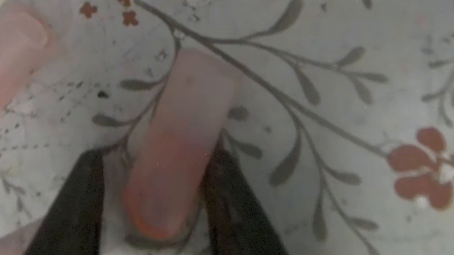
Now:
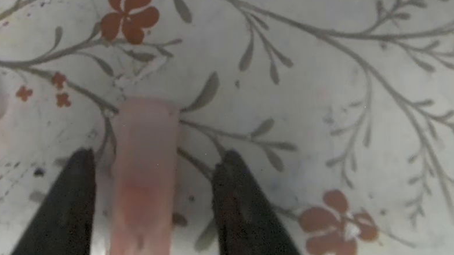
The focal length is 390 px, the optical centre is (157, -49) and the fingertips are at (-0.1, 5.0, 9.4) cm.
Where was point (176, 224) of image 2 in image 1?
[249, 156]
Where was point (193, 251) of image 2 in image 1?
[268, 185]
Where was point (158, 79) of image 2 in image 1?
out of view
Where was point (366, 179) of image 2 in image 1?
out of view
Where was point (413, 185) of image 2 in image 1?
out of view
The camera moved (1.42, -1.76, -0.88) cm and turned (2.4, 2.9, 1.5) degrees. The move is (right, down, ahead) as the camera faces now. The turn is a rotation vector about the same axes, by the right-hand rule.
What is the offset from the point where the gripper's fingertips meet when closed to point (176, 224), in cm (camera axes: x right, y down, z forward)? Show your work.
Match in image 1: (249, 156)
Lens distortion: small
With the camera's turn undone = (249, 156) rotated by (-2.4, -2.9, -1.5) degrees = (236, 173)
Disparity in x = 236 - 176 = 60 px
Pixels from centre = 236 - 157 = 79 px
Depth = (focal length × move right - pixels from centre × move ahead) / disparity = (390 × 1.42 - 79 × (-0.88)) / 60 = (553.8 - (-69.52)) / 60 = 623.32 / 60 = 10.4 cm
Right of the camera ≈ 0.5 cm
Down from the camera ≈ 6.8 cm
From the fingertips = (right, down, depth) - fingertips = (0.5, 6.8, 10.4) - (-0.1, 5.0, 9.4) = (0.6, 1.8, 1.0) cm
Between the fingers? no
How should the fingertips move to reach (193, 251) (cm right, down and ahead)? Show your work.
Match in image 1: (268, 185)
Lens distortion: small
With the camera's turn undone = (268, 185) rotated by (-2.4, -2.9, -1.5) degrees = (256, 202)
Disparity in x = 256 - 193 = 63 px
Pixels from centre = 256 - 157 = 99 px
Depth = (focal length × move right - pixels from centre × move ahead) / disparity = (390 × 1.42 - 99 × (-0.88)) / 63 = (553.8 - (-87.12)) / 63 = 640.92 / 63 = 10.2 cm
Right of the camera ≈ 1.0 cm
Down from the camera ≈ 7.4 cm
From the fingertips = (right, down, depth) - fingertips = (1.0, 7.4, 10.2) - (-0.1, 5.0, 9.4) = (1.1, 2.4, 0.8) cm
Between the fingers? no
